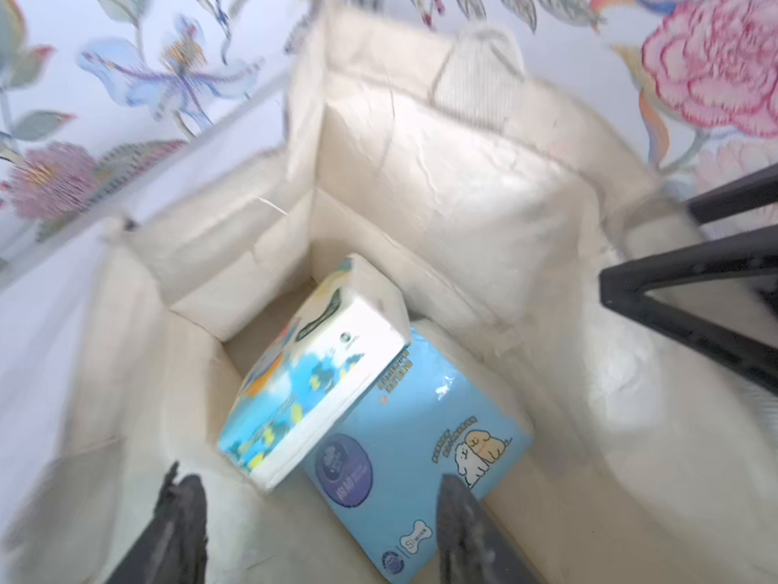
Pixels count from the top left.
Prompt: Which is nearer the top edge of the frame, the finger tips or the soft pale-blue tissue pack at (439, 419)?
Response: the soft pale-blue tissue pack at (439, 419)

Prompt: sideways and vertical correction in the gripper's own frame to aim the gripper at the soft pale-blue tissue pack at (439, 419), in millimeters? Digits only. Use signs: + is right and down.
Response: [74, 135]

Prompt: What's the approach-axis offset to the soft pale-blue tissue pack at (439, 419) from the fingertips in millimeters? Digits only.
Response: 148

